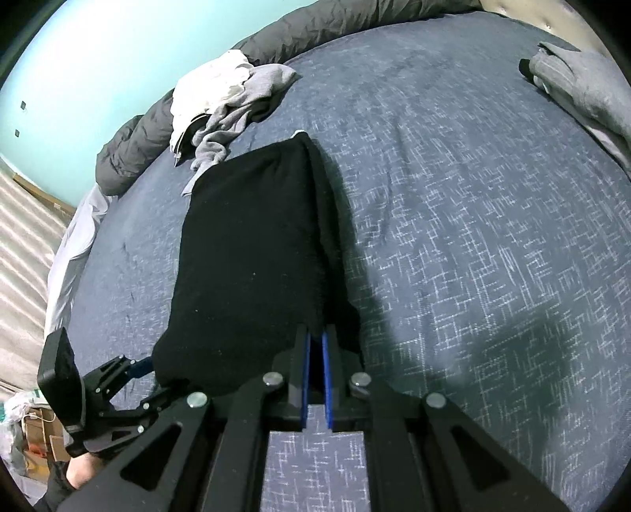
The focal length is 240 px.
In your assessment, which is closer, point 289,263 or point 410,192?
point 289,263

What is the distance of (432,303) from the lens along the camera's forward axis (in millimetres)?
155

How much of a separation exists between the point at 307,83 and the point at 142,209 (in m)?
0.556

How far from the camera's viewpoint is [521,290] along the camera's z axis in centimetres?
12.1

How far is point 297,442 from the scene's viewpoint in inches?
5.89

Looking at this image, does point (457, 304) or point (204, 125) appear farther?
point (204, 125)

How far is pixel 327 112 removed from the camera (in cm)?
32.1

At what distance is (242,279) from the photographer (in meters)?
0.201

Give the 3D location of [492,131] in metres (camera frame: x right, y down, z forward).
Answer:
(0.192, -0.153, 0.178)

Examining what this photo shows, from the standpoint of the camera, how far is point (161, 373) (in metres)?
0.183

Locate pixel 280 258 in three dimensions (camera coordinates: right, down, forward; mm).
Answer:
(-27, -11, 189)

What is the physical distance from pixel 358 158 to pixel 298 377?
24.4 centimetres

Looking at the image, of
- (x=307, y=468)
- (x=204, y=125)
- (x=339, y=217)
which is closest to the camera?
(x=307, y=468)

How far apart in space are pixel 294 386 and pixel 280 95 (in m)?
0.570

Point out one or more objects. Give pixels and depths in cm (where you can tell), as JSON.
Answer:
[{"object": "folded grey garment", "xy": [572, 79]}, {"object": "black garment", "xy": [252, 251], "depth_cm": 21.0}]

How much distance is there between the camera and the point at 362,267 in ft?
0.659

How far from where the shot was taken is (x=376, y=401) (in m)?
0.067

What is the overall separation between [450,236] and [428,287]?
46 millimetres
